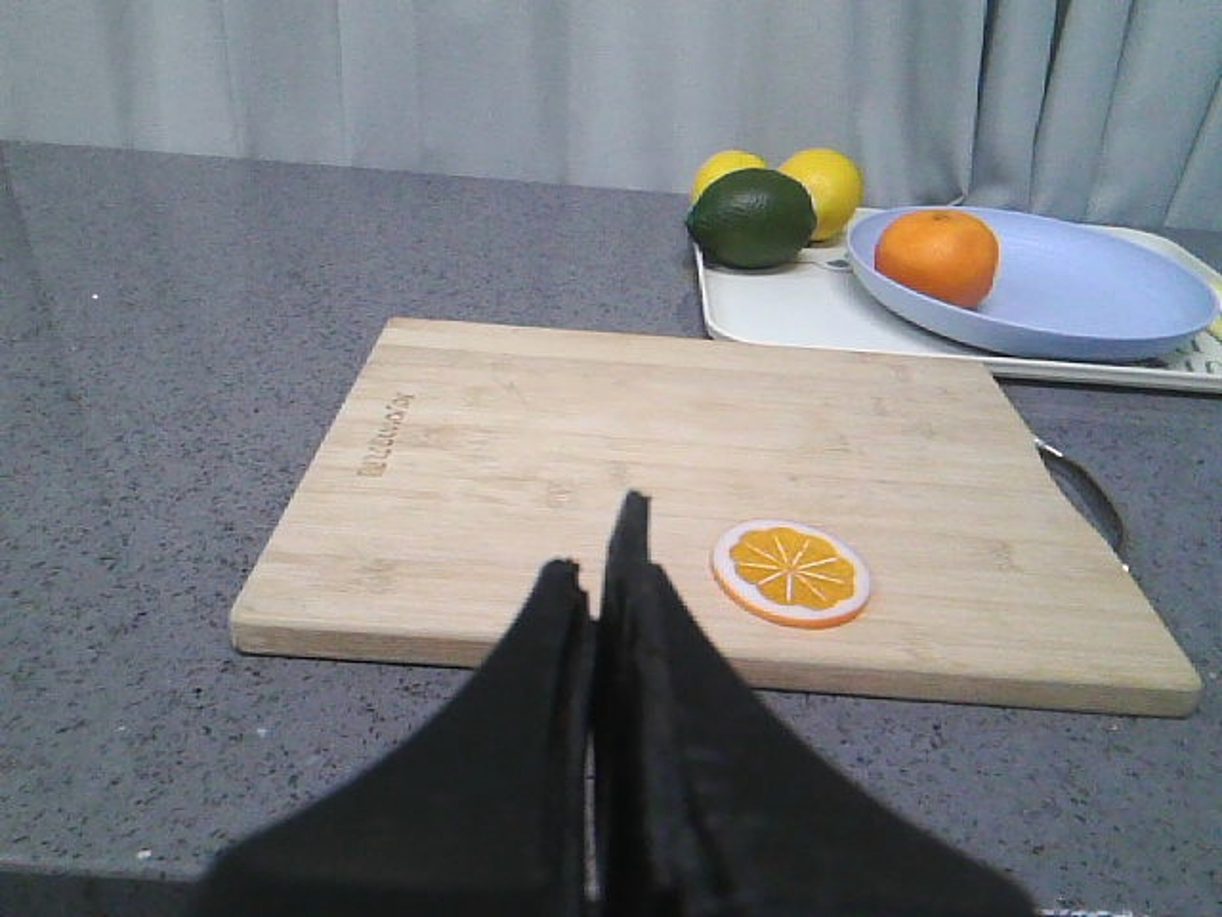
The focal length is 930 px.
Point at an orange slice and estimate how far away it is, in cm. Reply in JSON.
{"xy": [787, 572], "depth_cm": 34.4}
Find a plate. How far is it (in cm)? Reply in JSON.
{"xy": [1079, 295], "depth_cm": 65.3}
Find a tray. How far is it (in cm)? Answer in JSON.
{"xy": [804, 304], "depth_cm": 60.7}
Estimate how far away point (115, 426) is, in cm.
43.1
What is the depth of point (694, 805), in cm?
6.9
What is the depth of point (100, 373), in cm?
47.2
